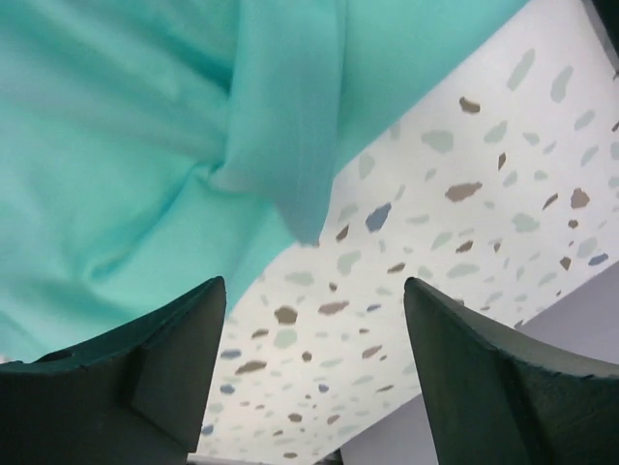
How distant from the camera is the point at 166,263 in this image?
0.728 ft

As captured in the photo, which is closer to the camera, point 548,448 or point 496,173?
point 548,448

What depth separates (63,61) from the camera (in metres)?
0.15

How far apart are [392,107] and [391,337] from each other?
0.20m

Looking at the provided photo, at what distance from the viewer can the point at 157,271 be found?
225 mm

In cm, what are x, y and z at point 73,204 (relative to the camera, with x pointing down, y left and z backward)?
(-1.7, 12.2, -18.8)

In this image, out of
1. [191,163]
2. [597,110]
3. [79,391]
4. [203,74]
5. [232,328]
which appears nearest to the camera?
[79,391]

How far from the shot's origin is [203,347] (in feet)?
0.39

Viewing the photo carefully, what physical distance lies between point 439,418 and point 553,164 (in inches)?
7.46

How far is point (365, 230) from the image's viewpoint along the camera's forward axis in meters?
0.23

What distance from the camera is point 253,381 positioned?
1.053 ft

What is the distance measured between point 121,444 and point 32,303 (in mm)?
202

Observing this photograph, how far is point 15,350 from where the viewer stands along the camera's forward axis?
0.806 feet

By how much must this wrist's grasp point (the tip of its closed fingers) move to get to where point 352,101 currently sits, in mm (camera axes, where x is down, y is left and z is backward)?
(-82, -18, -29)

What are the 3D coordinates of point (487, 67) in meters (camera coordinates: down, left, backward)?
(-0.082, -0.082, -0.181)

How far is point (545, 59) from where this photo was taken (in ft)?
0.60

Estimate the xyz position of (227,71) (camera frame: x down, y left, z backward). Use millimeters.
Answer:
(-72, 39, -163)

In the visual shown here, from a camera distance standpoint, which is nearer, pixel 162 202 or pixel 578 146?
pixel 162 202

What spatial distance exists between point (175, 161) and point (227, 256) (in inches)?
2.54

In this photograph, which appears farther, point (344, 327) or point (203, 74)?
point (344, 327)

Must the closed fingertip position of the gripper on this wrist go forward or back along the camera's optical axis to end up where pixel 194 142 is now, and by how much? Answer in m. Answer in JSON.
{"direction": "forward", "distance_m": 0.030}

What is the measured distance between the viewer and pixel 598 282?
345 mm

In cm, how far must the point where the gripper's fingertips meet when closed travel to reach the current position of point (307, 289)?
11.1

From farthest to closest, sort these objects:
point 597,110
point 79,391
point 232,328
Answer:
1. point 232,328
2. point 597,110
3. point 79,391

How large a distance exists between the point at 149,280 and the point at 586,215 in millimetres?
293

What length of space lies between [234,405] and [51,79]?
28.8 centimetres

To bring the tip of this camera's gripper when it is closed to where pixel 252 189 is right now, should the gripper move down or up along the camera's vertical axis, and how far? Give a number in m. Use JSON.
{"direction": "up", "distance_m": 0.043}
